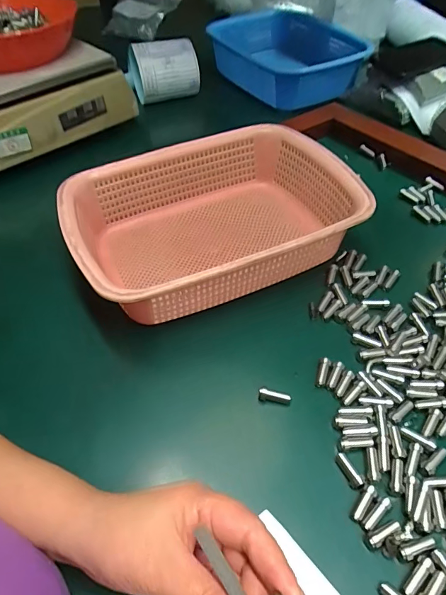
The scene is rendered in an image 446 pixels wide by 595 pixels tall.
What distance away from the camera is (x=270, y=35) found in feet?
2.987

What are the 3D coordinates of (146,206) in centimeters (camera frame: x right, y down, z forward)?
(-9.6, -11.3, 52.7)

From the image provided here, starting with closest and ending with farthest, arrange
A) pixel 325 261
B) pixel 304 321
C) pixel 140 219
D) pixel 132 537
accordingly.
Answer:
pixel 132 537 → pixel 304 321 → pixel 325 261 → pixel 140 219

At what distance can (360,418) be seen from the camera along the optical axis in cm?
33.4

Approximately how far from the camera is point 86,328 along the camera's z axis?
406 mm

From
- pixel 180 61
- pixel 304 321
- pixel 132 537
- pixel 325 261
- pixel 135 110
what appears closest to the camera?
pixel 132 537

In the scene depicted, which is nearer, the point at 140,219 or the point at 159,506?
the point at 159,506

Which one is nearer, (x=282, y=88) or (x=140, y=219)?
(x=140, y=219)

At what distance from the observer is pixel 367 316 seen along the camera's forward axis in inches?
16.20

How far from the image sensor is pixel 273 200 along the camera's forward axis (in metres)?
0.550

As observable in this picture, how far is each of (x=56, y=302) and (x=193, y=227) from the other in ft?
0.612

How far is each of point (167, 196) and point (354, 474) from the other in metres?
0.385

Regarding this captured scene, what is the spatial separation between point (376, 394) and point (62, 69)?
1.939 ft

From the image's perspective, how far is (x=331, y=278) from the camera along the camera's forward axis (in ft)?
1.471

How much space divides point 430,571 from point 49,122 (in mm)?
683

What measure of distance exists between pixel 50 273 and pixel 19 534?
0.317 meters

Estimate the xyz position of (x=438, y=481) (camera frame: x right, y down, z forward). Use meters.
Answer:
(0.160, 0.137, 0.299)

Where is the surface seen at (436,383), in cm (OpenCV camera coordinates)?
(18.5, 7.5, 35.6)

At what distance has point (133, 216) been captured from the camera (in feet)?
1.710

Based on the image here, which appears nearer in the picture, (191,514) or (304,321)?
(191,514)

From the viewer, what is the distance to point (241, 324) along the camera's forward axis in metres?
0.411

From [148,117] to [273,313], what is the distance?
0.550 metres

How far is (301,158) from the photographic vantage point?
1.693 ft
